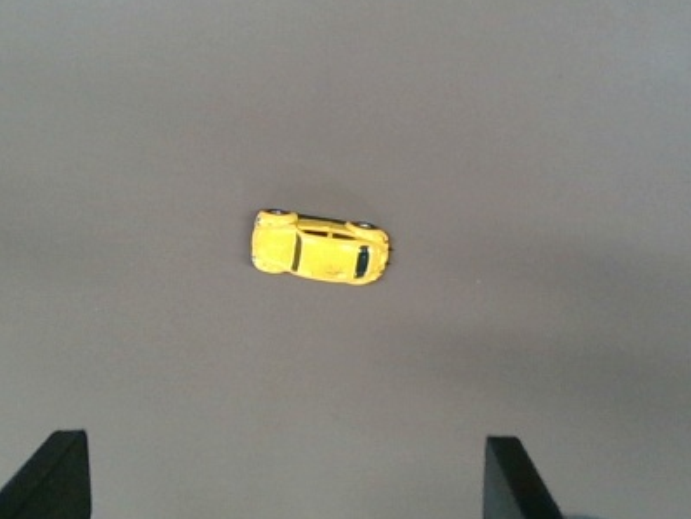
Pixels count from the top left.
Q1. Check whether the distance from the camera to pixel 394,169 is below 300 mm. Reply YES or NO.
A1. NO

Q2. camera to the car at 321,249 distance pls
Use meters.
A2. 0.506 m

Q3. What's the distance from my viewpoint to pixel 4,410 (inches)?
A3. 23.5 in

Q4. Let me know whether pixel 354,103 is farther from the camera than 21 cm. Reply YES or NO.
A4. YES

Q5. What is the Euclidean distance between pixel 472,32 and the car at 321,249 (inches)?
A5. 7.7 in

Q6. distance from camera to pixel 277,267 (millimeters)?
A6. 520 mm

